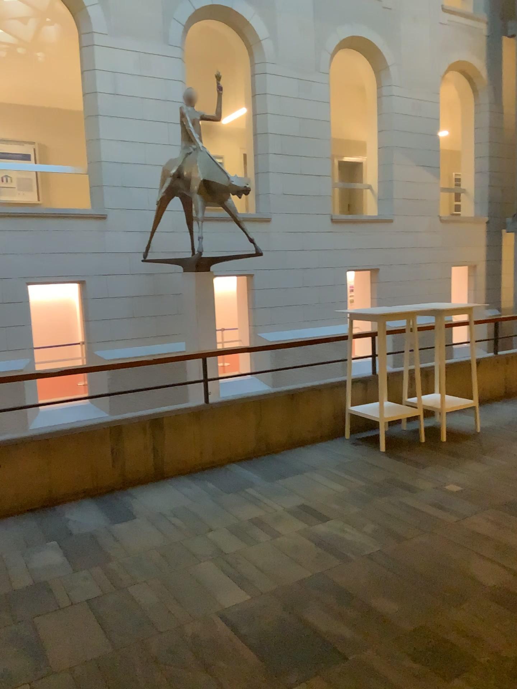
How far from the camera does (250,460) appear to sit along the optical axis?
4820 mm

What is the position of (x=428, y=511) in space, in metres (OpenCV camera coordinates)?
(1.07, 1.09, 3.59)

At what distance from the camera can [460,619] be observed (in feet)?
8.20

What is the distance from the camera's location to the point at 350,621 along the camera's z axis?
2.51m

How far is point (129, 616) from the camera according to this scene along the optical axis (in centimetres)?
262

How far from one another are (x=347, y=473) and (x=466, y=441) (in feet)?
4.30

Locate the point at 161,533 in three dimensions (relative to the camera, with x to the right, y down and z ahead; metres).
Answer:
(-0.57, 1.17, 3.43)

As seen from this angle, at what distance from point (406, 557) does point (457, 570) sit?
0.27 metres

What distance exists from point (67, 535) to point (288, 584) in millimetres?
1434

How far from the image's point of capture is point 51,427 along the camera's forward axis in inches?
162

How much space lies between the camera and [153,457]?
174 inches

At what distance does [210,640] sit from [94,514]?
1.60 meters

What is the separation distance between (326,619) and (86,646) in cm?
103

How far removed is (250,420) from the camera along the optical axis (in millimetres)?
4875

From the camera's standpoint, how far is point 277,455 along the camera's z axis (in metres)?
4.97

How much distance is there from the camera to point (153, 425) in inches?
174

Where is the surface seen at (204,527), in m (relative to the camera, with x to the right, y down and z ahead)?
(-0.32, 1.16, 3.49)
